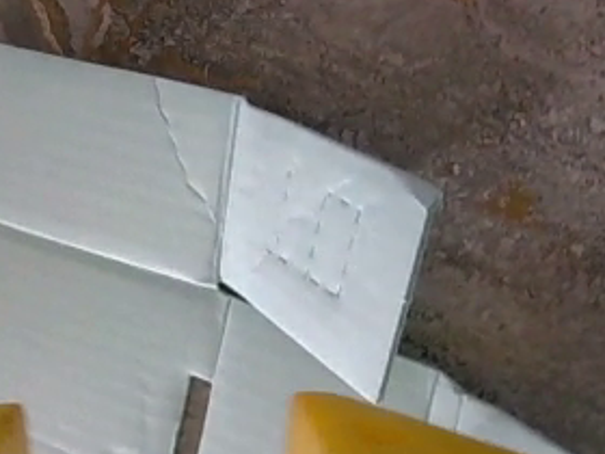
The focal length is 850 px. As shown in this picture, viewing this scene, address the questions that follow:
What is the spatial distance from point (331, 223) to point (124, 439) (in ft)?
0.233

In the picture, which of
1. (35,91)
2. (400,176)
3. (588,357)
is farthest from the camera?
(35,91)

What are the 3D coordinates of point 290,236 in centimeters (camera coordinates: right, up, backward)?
(-0.2, -0.1, -14.8)

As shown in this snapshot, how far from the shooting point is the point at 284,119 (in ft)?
0.491

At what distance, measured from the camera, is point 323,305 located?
142 millimetres

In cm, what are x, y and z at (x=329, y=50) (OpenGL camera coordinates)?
(0.5, 3.3, -15.8)

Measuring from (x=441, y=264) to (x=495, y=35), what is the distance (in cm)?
4.1

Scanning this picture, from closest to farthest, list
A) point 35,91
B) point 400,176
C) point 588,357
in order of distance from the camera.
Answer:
point 400,176 → point 588,357 → point 35,91

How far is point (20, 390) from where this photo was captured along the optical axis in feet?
0.597

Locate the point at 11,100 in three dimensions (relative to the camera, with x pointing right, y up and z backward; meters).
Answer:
(-0.063, 0.027, -0.176)

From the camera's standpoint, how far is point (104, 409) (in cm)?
17.7

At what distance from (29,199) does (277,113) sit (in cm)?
5.9

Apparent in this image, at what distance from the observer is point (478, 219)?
15.4 centimetres

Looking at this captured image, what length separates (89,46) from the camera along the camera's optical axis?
0.170 m

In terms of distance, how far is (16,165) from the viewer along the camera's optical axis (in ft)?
0.581

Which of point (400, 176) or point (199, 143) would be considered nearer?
point (400, 176)

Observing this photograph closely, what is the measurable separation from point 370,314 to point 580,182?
0.044 metres

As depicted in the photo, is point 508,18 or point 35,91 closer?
point 508,18

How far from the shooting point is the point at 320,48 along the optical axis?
0.518ft

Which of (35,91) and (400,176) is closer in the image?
(400,176)

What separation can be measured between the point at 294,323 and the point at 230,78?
0.159ft

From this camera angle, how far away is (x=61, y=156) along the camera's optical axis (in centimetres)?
17.4

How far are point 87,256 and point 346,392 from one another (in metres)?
0.058
